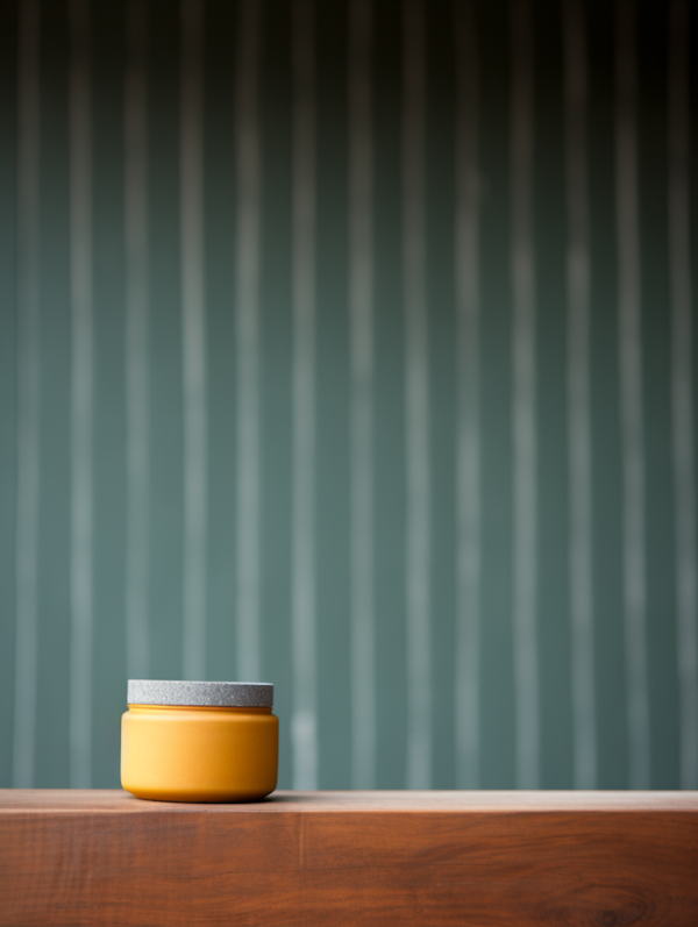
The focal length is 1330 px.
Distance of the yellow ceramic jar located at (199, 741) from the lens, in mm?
711 mm
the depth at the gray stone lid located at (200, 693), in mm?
720 mm
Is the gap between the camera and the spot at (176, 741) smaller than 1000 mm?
yes
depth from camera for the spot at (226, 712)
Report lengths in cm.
72.1 cm
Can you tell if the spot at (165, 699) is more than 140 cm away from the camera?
no
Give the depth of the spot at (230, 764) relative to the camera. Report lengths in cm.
71.3 cm
